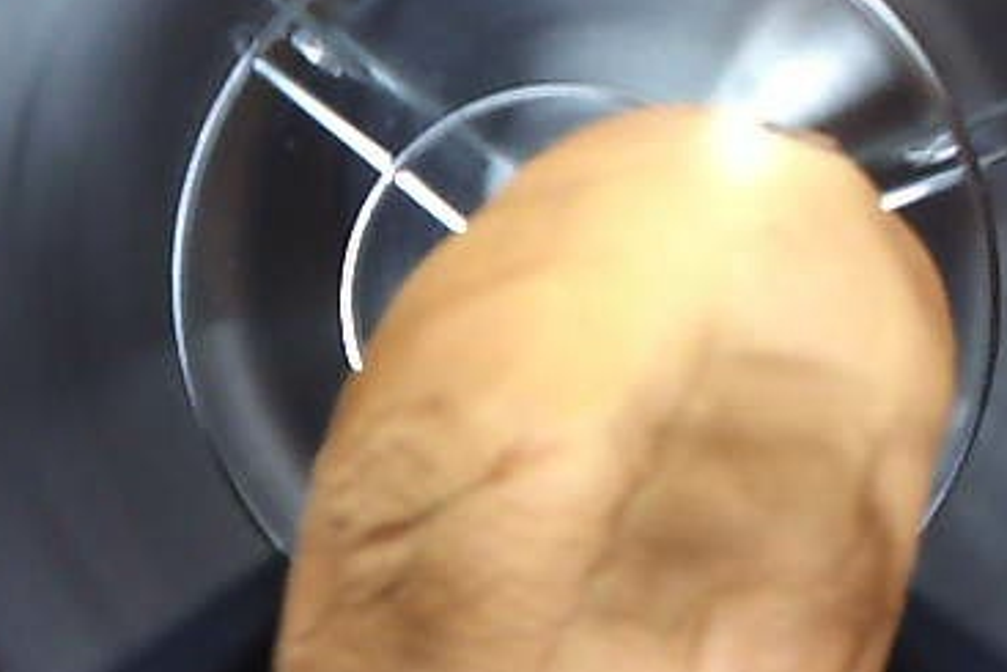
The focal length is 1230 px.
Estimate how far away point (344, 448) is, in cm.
9.0
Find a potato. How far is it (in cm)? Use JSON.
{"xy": [605, 571], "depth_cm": 8.0}
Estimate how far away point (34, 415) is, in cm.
14.7
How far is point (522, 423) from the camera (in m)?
0.081
